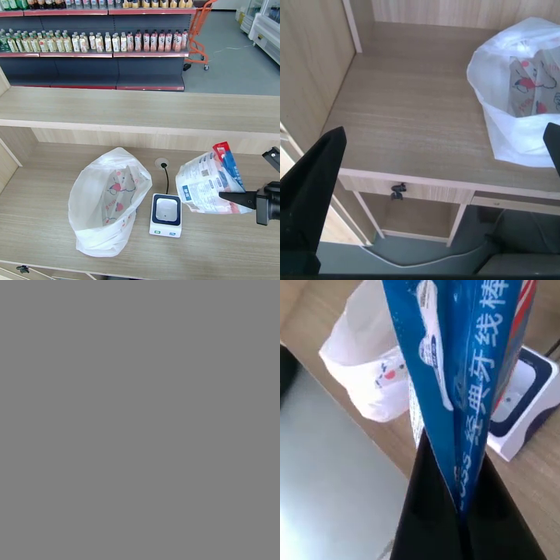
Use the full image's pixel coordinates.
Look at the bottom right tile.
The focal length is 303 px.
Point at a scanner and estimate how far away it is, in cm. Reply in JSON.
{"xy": [523, 404], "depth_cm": 30.3}
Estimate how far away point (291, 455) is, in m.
1.816
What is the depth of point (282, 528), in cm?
171.3
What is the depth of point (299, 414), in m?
1.869
